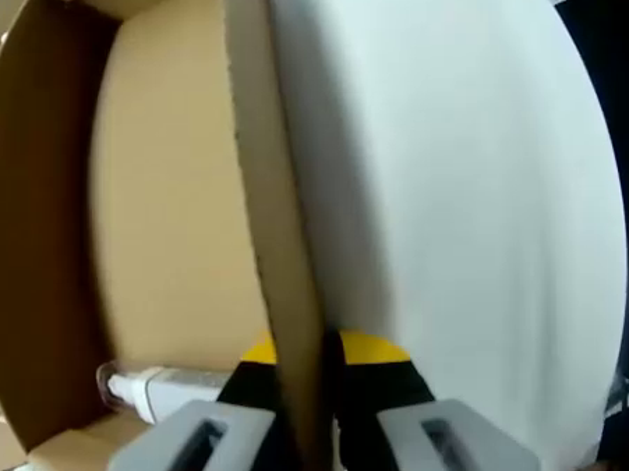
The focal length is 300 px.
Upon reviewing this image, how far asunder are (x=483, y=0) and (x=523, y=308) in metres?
0.189

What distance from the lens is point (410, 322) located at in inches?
4.99

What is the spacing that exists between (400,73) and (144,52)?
6.57 inches

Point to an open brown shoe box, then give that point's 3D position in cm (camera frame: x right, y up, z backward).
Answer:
[159, 187], at (-8.2, 2.4, -13.9)

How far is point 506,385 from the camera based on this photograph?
119 millimetres

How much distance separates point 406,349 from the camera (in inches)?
4.99

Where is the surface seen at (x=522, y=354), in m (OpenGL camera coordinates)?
(0.109, -0.067, -0.118)

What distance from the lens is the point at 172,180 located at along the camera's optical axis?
0.138 meters

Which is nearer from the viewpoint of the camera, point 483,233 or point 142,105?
point 483,233

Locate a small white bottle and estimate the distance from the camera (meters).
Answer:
(145, 389), 0.110 meters

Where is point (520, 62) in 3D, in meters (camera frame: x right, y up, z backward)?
(0.123, 0.098, -0.119)

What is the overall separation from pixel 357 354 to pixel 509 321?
8.7 cm

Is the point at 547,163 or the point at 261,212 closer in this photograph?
the point at 261,212

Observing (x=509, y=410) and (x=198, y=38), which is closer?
(x=509, y=410)

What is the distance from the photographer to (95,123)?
0.485ft

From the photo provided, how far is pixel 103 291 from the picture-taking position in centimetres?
14.3

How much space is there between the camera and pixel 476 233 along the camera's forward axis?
0.405ft

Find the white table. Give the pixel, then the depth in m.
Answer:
[452, 173], 0.125 m

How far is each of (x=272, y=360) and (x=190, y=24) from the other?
19.5 cm

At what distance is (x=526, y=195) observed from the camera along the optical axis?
120 mm
